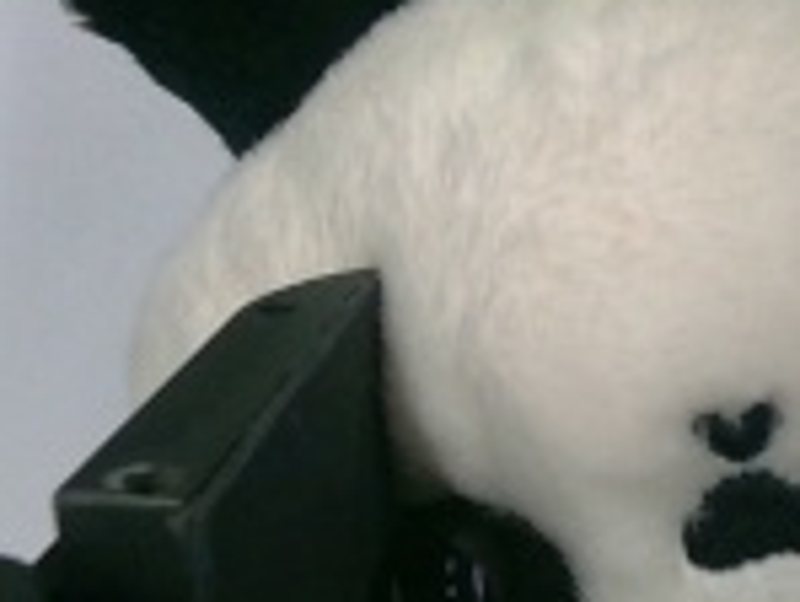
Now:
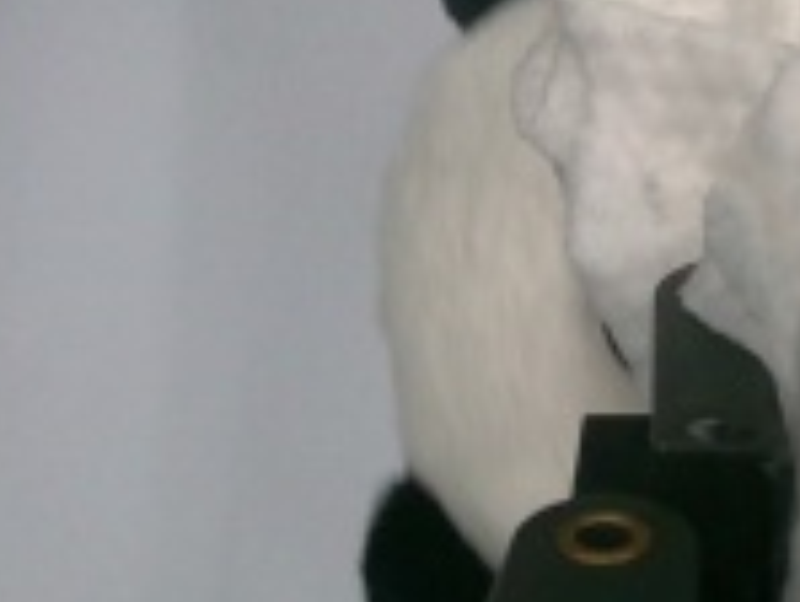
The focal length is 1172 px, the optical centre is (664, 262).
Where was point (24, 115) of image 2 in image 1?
out of view
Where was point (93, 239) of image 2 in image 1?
out of view
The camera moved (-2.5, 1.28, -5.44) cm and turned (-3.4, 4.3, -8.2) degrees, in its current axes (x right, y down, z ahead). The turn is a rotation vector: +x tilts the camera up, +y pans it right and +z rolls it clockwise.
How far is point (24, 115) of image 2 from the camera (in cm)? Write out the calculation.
In image 1: out of view, so can't triangulate
Estimated depth ≈ 24.2 cm
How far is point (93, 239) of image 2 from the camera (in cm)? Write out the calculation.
In image 1: out of view, so can't triangulate
Estimated depth ≈ 23.3 cm
